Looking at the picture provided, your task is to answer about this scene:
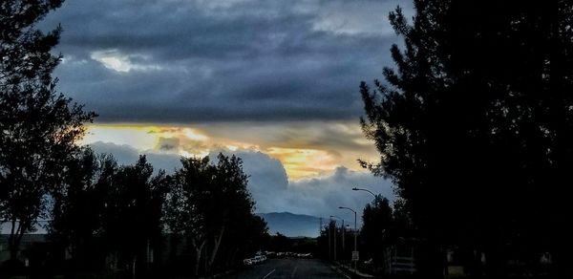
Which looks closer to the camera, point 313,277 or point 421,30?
point 421,30

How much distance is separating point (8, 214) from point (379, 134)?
1357cm

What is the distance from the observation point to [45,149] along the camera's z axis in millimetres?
24078

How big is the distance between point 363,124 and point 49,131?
37.6ft

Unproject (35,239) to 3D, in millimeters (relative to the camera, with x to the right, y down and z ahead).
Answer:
(-27191, 10824, 79562)

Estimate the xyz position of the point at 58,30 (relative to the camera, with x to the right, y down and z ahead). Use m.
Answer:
(-6.03, -2.89, 19.41)

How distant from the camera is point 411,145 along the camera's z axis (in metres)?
23.9

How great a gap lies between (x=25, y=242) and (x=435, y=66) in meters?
61.0

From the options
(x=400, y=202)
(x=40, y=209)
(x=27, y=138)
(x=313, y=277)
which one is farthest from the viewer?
(x=313, y=277)

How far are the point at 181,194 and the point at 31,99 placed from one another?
45.8 metres

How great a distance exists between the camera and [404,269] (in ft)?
197

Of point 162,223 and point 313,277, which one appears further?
point 313,277

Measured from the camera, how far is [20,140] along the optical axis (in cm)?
2195

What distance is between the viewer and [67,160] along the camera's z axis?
84.5ft

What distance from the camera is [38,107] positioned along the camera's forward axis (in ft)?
71.1

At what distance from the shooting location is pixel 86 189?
125ft

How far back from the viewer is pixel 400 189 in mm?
28922

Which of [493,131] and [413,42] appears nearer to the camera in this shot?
[493,131]

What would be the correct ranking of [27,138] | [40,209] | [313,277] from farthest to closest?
[313,277], [40,209], [27,138]

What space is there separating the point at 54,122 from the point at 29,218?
4881mm

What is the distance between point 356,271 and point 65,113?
190 ft

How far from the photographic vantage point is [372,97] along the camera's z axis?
27.5 metres

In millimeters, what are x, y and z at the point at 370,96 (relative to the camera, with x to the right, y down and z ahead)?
(3124, -1589, 27422)
